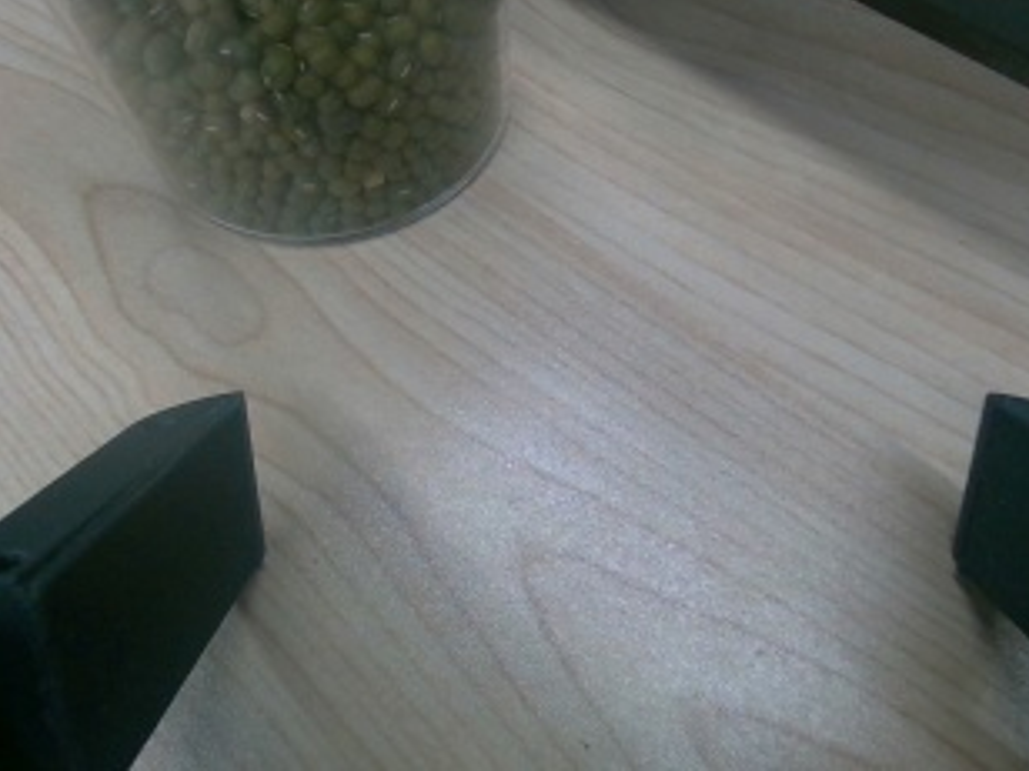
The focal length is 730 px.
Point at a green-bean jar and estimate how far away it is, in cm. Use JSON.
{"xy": [305, 78], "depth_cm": 8.9}
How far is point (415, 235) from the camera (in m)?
0.113
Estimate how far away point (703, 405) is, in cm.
9.9
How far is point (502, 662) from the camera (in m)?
0.084
